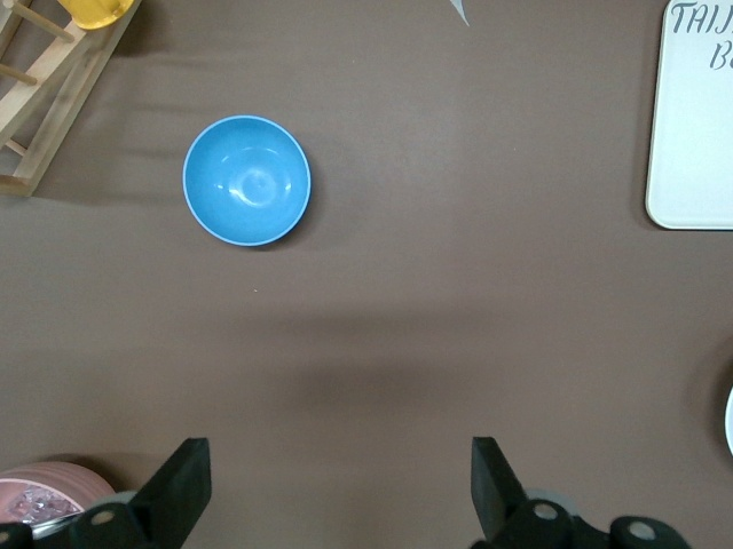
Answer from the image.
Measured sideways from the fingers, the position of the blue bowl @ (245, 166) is 130 mm to the left.
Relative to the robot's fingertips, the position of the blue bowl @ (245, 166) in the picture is higher.
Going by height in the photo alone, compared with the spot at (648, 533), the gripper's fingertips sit higher.
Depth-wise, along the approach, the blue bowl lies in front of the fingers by 348 mm.
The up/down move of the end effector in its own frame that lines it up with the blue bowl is 160 mm up.
